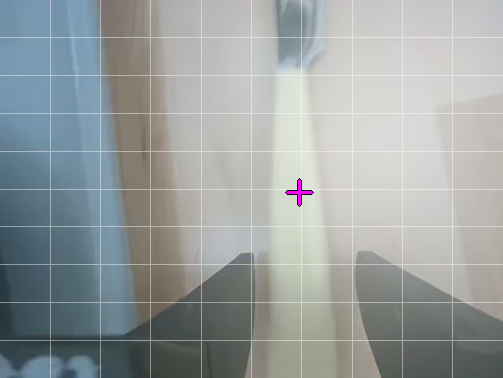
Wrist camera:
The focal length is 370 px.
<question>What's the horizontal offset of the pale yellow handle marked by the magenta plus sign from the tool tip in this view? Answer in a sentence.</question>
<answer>The left/right gap between the gripper fingers and the pale yellow handle marked by the magenta plus sign measures 0.1 inches to the left.</answer>
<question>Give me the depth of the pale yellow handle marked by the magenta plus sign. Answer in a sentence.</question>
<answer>The camera sees the pale yellow handle marked by the magenta plus sign at a depth of 4.4 inches.</answer>
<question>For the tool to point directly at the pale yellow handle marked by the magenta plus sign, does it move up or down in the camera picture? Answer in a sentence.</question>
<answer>In image space, the end effector points at the pale yellow handle marked by the magenta plus sign after moving up.</answer>
